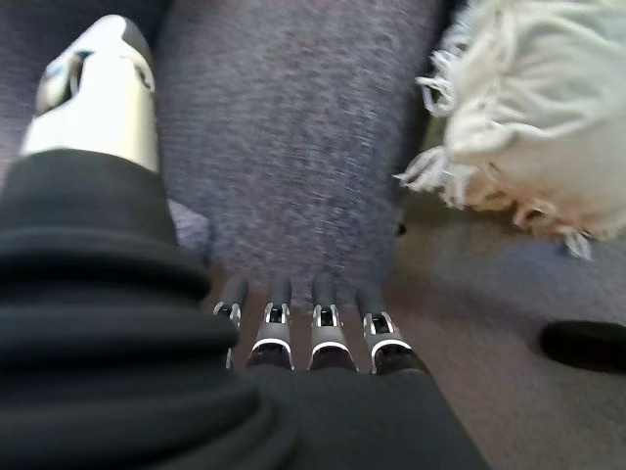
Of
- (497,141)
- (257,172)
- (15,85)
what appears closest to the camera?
(497,141)

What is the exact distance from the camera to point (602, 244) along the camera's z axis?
0.47 meters

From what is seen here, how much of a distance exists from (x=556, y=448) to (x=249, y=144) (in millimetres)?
644

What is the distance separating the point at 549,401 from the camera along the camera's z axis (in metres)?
0.48

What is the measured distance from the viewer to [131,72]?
6.4cm

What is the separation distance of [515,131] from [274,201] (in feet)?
0.78

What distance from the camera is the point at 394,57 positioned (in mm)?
315

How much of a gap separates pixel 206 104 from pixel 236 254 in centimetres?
24.4

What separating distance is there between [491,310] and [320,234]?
422 mm

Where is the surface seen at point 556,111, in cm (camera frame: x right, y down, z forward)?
(22.3, -8.7, 26.1)

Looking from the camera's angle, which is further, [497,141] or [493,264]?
[493,264]

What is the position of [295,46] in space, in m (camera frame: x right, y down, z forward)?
(0.006, -0.204, 0.373)

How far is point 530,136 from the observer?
262 mm

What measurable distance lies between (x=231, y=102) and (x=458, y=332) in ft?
1.85

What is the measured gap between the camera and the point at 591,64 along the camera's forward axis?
0.26 meters

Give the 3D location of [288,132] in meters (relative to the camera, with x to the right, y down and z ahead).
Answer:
(-0.003, -0.098, 0.360)

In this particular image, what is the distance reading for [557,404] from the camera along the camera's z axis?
47.5cm

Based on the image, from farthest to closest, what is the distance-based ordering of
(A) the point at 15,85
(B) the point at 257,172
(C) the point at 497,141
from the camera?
1. (A) the point at 15,85
2. (B) the point at 257,172
3. (C) the point at 497,141

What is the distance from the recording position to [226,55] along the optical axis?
463mm

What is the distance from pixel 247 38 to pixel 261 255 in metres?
0.31

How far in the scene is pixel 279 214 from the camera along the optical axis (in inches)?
13.99

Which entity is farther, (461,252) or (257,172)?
(461,252)
